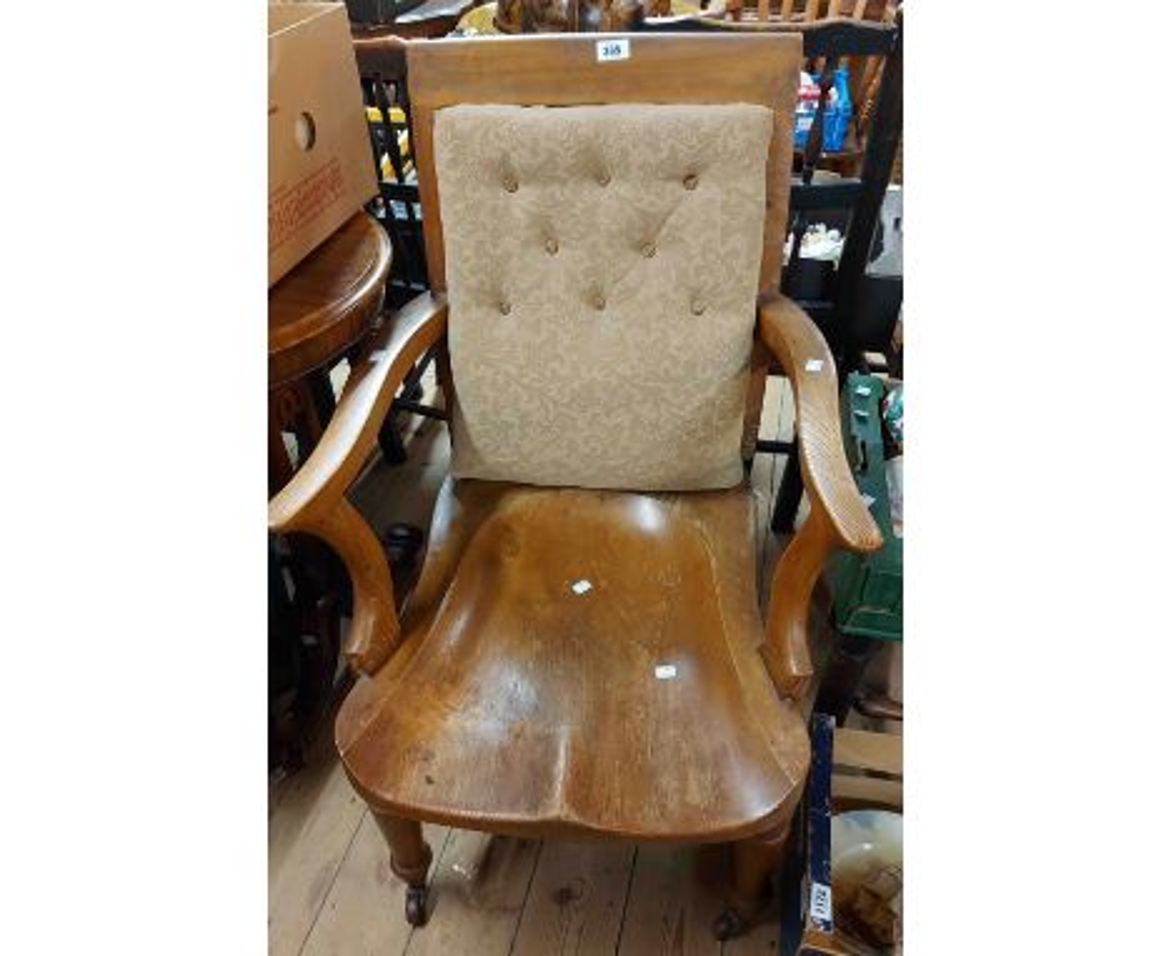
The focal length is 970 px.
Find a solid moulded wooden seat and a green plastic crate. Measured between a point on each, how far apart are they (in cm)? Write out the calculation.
Solid moulded wooden seat: pixel (584, 674), depth ~ 110.6 cm
Green plastic crate: pixel (882, 566), depth ~ 124.3 cm
Gap across the image ~ 39.7 cm
Depth gap = 124.3 - 110.6 = 13.7 cm
Distance = sqrt(gap across the image**2 + depth gap**2) = sqrt(39.7**2 + 13.7**2) = 42.0 cm
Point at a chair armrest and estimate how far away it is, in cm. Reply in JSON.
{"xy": [824, 491], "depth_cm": 96.2}
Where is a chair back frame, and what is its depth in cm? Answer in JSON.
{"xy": [604, 83], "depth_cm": 115.0}
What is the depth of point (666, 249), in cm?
119.7
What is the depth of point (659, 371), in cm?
124.0
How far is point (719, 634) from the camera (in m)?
1.126
